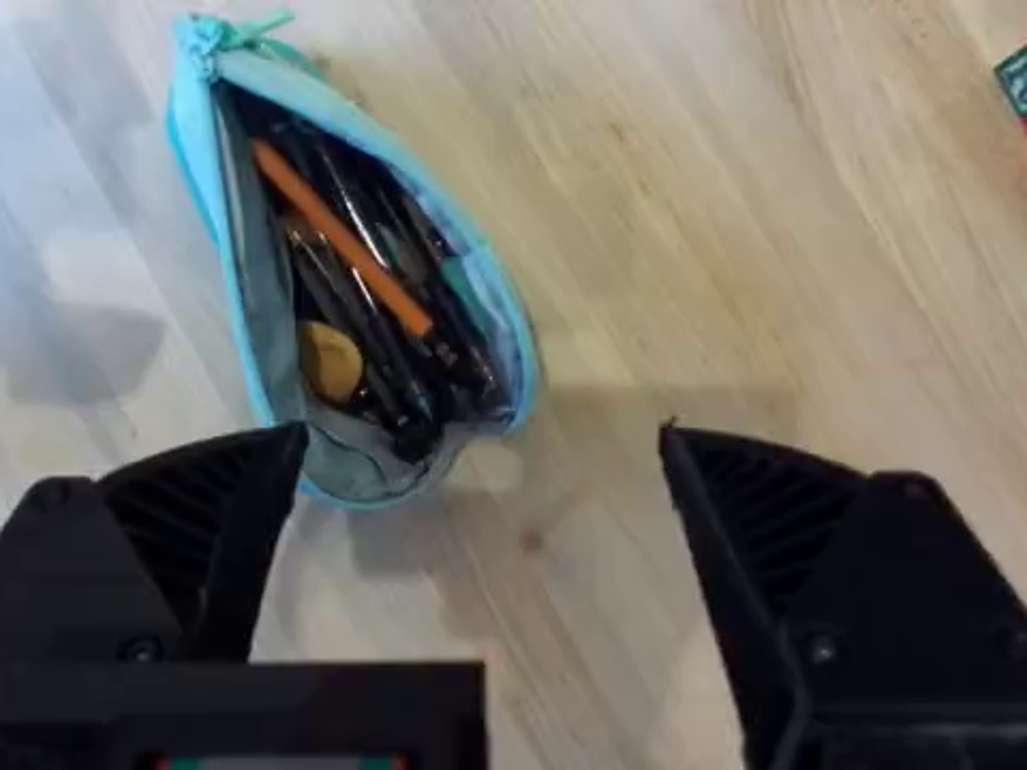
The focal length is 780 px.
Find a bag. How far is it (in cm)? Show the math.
Position in the image: (360, 478)
Opposite edges: (225, 279), (457, 208)
Apparent size = √((457 − 225)² + (279 − 208)²) = 243 px
Physical size ≈ 9.1 cm
Distance = focal length × physical size / apparent size = 780 × 9.1 / 243 = 29.2 cm
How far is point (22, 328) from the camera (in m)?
0.394
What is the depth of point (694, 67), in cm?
38.7
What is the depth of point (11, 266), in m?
0.395
